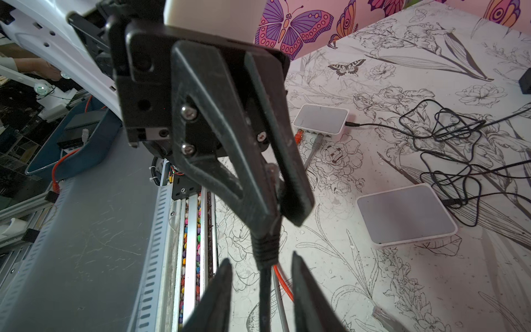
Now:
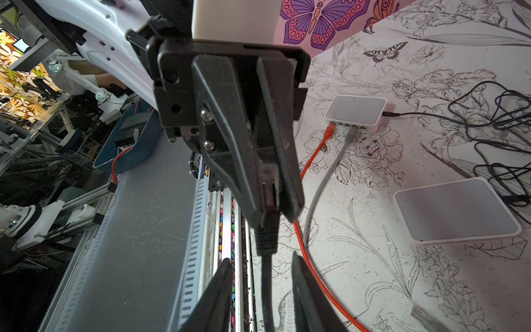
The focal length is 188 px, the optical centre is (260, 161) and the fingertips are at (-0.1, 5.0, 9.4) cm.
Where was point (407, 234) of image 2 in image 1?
[368, 237]
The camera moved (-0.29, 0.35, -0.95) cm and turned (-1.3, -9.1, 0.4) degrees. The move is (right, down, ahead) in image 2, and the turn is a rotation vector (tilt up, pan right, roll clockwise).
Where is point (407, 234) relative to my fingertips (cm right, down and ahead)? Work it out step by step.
Same point in image 1: (368, 237)
Lens distortion: small
With the camera's turn undone = (368, 237) rotated by (1.3, 9.1, -0.4) degrees = (411, 240)
Shift in y = 240 - 234 = 6 px, too small to triangulate
Depth: about 25.5 cm
Right of the camera: about 20.1 cm
Down from the camera: about 9.3 cm
Offset = (right, down, depth) - fingertips = (20.1, 9.3, 25.5) - (-0.1, 5.0, 9.4) = (20.2, 4.3, 16.1) cm
Would closing now pinch that exact spot? no
